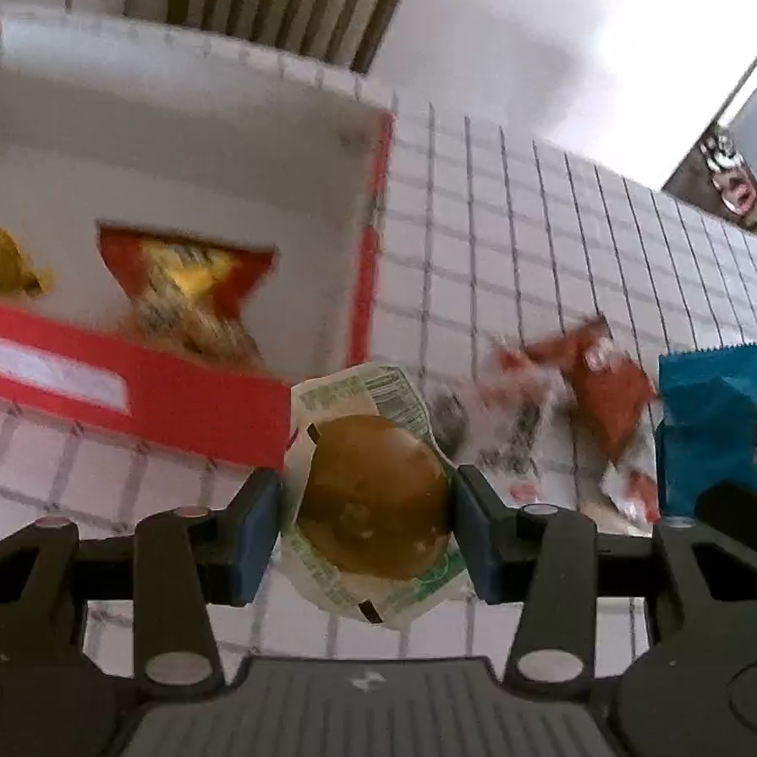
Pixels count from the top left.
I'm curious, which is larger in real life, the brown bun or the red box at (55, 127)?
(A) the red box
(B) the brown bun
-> A
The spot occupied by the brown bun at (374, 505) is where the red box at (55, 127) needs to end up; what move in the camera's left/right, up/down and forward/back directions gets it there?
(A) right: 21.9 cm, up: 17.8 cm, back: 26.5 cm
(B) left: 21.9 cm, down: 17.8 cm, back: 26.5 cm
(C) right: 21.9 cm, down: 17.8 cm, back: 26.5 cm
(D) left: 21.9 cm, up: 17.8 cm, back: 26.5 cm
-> C
